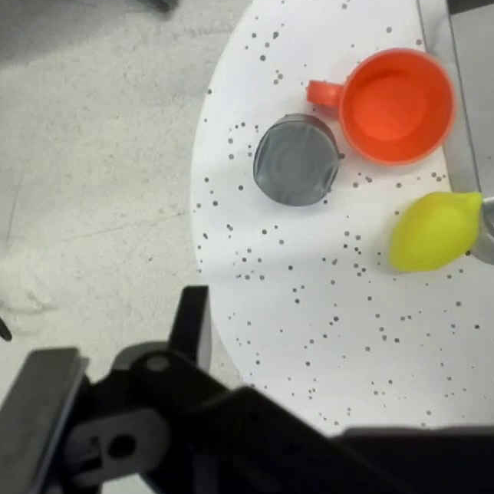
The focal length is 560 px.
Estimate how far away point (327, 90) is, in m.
0.31
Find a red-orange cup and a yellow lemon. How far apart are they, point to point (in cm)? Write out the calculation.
Red-orange cup: at (394, 97), depth ≈ 30.4 cm
Yellow lemon: at (435, 231), depth ≈ 30.0 cm
Offset in the image plane ≈ 7.6 cm
Depth offset = 30.4 - 30.0 = 0.4 cm
Distance = √(offset in the image plane² + depth offset²) = √(7.6² + 0.4²) = 7.6 cm
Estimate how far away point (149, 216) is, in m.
0.96
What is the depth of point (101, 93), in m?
0.91
